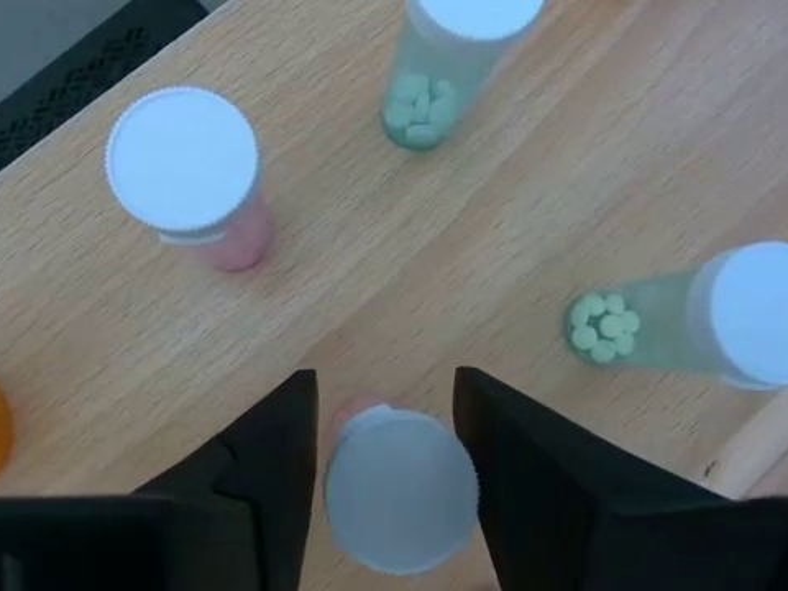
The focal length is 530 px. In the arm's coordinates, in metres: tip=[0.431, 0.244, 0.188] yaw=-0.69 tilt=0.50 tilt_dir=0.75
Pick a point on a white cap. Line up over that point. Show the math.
White cap: at (401, 493)
Spot straight below the gripper: (386, 393)
Gap right in the image ~ 0.000 m
Gap up in the image ~ -0.016 m
Image right, in the arm's axes = (cos(yaw), sin(yaw)) = (cos(-0.69), sin(-0.69)) = (0.771, -0.637)
Image up, in the arm's axes = (-sin(yaw), cos(yaw)) = (0.637, 0.771)
Move = gap right * image right + gap up * image up = 0.000 * (0.771, -0.637) + (-0.016) * (0.637, 0.771) = (-0.010, -0.012) m
New position = tip + move = (0.431, 0.244) + (-0.010, -0.012) = (0.421, 0.232) m
Distance to move = sqrt((-0.010)**2 + (-0.012)**2) = 0.016 m
Lined up before the move (within 0.02 m)? 0.016 < 0.02, so yes
